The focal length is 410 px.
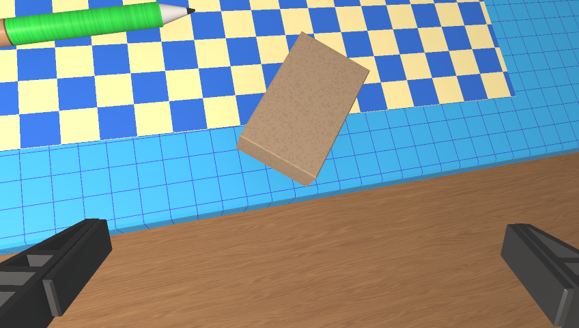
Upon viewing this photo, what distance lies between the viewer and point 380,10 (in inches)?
12.91

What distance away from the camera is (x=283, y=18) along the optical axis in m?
0.307

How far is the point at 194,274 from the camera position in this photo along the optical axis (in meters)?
0.874

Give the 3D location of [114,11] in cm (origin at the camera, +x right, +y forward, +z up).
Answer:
(-11.2, 26.3, 9.8)

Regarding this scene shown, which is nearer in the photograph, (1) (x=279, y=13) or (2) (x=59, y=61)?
(2) (x=59, y=61)

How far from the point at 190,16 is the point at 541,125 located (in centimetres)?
28.5

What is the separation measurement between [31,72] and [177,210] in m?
0.127

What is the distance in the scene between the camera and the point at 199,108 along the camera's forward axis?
275 mm

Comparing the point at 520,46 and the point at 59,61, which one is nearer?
the point at 59,61

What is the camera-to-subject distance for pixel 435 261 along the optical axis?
3.266ft

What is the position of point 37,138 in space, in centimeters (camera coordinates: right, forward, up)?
(-15.3, 24.9, 1.5)

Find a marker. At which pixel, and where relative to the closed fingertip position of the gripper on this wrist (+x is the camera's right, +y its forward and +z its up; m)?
(87,22), offset (-0.131, 0.147, 0.109)

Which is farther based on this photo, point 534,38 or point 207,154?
point 534,38

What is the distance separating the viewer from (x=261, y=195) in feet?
0.883

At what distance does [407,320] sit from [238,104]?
2.723ft

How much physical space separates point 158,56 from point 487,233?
99.8 centimetres

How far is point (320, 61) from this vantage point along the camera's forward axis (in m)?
0.273

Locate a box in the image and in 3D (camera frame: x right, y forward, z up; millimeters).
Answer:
[303, 110], at (9, 261, 34)

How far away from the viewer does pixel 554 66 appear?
1.153ft
